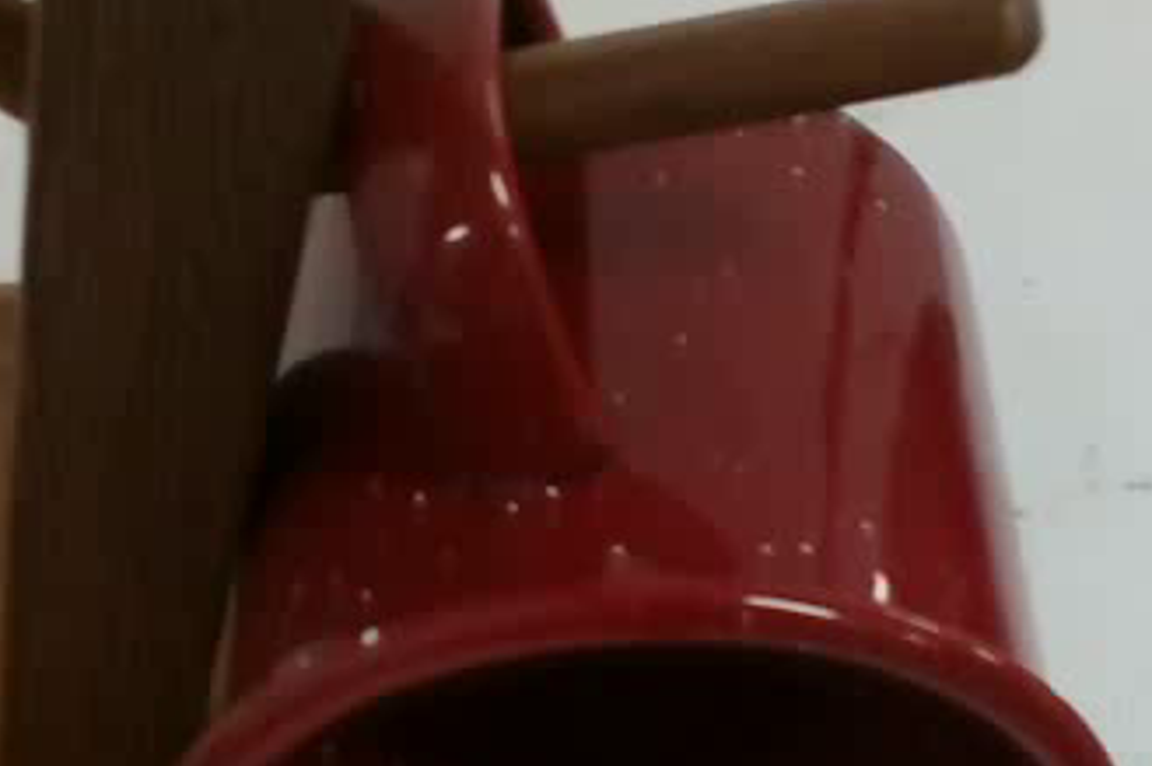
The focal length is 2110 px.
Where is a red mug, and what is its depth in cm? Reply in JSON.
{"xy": [628, 599], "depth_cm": 17.5}
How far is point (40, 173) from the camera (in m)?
0.168
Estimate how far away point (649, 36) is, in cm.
17.5
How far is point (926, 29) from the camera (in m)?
0.171
